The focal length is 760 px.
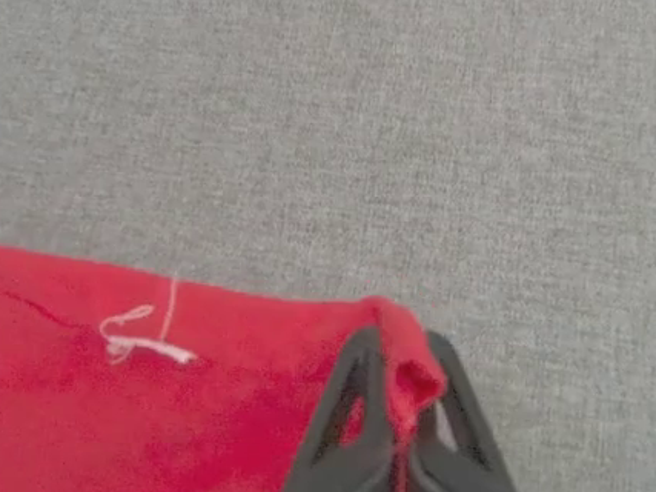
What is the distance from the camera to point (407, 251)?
0.19m

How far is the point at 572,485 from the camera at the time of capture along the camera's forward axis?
0.542 ft

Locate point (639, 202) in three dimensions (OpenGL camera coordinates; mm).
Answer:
(81, 11, -192)

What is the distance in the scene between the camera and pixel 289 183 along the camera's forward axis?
0.21 metres

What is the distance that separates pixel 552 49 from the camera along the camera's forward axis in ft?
0.71

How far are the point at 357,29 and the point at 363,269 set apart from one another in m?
0.08

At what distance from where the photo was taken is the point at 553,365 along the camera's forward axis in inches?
6.96

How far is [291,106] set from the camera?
21.7 centimetres

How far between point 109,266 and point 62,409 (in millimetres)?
35

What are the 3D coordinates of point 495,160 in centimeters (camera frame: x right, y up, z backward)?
(4.5, 2.2, -20.2)

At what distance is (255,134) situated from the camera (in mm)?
214

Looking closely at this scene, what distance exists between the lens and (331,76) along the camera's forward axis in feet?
0.72

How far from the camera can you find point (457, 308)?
0.608 feet

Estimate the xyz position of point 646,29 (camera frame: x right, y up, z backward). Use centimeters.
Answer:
(9.2, 6.2, -21.6)
